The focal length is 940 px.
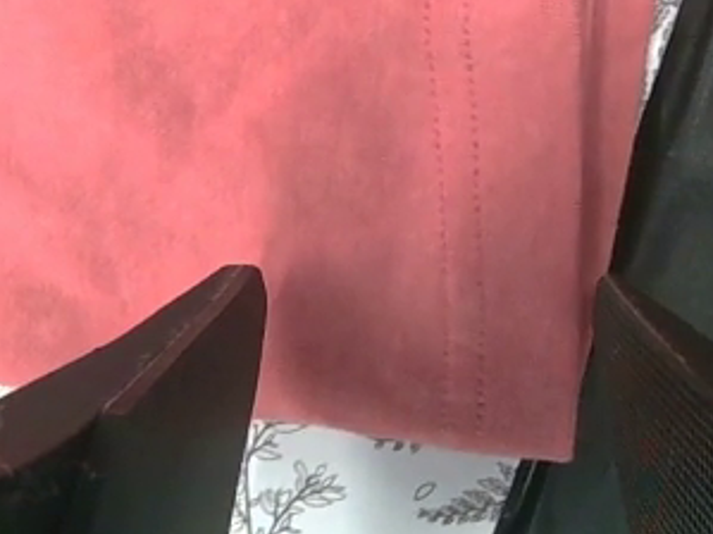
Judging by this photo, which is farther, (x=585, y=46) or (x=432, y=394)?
(x=432, y=394)

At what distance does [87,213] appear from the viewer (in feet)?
0.559

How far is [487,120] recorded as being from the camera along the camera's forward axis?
0.482 ft

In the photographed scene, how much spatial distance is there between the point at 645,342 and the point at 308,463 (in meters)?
0.092

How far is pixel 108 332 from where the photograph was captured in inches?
7.08

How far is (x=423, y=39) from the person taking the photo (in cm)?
14.7

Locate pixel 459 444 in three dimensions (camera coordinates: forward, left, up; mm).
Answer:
(172, -19, -32)

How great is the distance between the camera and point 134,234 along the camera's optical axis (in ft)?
0.560

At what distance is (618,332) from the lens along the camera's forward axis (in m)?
0.128

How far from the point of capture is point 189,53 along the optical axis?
6.11 inches

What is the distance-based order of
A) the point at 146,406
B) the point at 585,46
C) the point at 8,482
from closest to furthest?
the point at 8,482
the point at 146,406
the point at 585,46

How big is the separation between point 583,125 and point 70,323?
0.101m

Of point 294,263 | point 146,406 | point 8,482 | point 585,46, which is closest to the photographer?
point 8,482

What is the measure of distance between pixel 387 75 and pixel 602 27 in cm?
3.5

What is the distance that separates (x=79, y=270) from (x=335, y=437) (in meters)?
0.057

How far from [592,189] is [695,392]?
6.7cm

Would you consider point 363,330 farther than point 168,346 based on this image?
Yes

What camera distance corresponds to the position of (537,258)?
0.499ft

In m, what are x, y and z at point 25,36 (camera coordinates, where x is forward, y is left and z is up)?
(0.158, 0.055, 0.039)

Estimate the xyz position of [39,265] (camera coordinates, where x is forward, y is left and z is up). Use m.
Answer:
(0.176, 0.058, 0.001)

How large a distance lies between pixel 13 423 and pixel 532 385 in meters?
0.094

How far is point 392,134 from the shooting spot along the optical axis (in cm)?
15.5
